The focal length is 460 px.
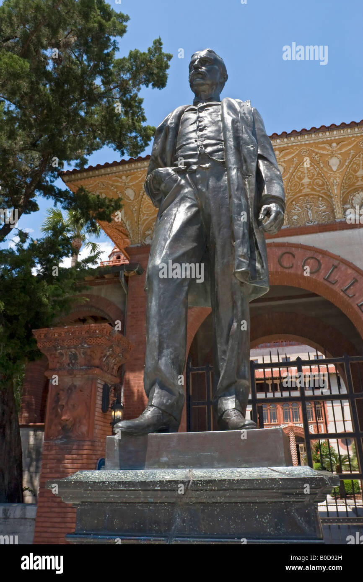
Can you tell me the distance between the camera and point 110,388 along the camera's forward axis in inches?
281

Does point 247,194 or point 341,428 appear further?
point 341,428

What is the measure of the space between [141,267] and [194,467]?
7.79 m

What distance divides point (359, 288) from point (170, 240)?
6776 mm

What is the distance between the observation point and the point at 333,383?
2917cm

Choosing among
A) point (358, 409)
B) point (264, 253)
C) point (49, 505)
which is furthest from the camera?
point (358, 409)

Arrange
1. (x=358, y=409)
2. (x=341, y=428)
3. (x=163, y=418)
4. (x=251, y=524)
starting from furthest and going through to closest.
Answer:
(x=341, y=428) > (x=358, y=409) > (x=163, y=418) > (x=251, y=524)

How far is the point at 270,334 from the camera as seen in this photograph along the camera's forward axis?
12648 millimetres

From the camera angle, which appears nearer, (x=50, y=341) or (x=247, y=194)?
(x=247, y=194)

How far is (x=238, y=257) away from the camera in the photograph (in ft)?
7.73

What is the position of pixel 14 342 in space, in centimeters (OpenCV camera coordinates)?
(-252, 78, 699)

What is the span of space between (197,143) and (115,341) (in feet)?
15.7

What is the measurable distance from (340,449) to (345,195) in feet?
87.8

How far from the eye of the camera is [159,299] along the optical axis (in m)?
2.33

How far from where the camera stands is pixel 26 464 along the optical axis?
8.91 metres

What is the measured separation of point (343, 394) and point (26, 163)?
7.03m

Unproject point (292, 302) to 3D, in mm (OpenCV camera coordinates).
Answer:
(3001, 299, 12523)

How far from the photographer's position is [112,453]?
1.99 metres

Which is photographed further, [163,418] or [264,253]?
[264,253]

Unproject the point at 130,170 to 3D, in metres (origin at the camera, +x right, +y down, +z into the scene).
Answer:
(-1.05, -2.51, 9.66)

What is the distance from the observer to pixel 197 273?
2516 millimetres

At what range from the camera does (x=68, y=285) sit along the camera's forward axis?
7.46 meters

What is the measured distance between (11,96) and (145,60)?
290 cm
